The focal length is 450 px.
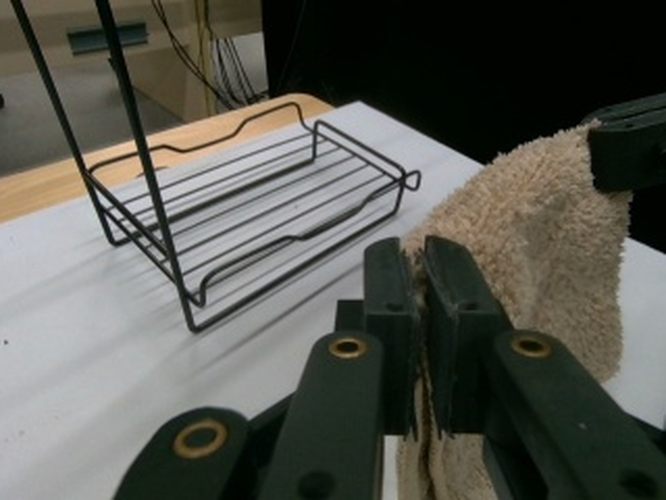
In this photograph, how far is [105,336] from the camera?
0.921ft

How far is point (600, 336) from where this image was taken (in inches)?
6.42

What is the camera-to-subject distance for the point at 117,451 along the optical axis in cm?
23.0

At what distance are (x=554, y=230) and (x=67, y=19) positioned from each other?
1456mm

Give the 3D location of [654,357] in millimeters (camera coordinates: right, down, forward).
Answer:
(217, 72, 287)

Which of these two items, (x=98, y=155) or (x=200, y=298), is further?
(x=98, y=155)

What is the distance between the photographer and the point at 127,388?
0.256 metres

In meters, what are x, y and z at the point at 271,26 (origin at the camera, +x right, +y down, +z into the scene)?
(-0.174, -0.649, 1.322)

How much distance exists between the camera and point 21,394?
9.86 inches

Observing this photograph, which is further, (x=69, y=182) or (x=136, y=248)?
(x=69, y=182)

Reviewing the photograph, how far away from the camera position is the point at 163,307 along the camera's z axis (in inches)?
11.78

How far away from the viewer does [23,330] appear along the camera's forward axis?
0.281 metres

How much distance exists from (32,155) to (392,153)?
1.461m

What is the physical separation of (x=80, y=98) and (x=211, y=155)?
1696 millimetres

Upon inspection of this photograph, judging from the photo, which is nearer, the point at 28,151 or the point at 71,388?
the point at 71,388

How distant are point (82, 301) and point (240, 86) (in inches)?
65.69

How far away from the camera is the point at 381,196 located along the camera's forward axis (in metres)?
0.410
